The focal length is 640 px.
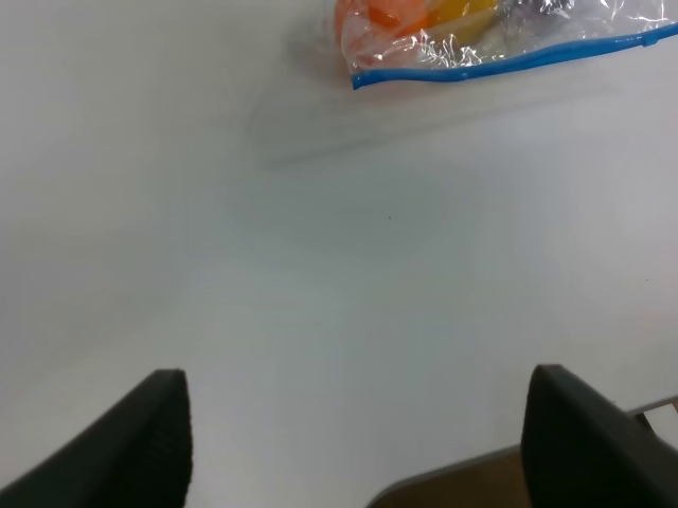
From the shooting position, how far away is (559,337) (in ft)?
1.368

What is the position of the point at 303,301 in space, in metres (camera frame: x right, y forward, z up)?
(-0.027, 0.426, -0.028)

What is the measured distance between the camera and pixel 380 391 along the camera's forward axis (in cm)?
38.8

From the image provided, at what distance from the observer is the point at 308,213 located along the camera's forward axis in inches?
18.62

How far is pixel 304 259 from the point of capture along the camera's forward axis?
0.446m

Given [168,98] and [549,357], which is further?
[168,98]

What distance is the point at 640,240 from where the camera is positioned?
47.0 centimetres

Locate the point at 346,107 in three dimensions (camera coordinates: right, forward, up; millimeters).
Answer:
(2, 546, 128)

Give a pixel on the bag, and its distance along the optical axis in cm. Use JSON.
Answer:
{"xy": [498, 36], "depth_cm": 61.4}

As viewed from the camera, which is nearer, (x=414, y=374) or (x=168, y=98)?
(x=414, y=374)

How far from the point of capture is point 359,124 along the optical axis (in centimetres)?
53.5

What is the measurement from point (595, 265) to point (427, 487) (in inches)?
7.98

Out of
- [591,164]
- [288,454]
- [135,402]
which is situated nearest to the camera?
[135,402]

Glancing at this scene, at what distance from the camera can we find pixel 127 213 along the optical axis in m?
0.466

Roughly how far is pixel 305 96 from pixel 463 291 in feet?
0.754

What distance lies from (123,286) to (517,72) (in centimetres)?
38.9

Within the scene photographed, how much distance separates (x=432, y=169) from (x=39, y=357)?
0.306m

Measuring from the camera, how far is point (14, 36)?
1.924ft
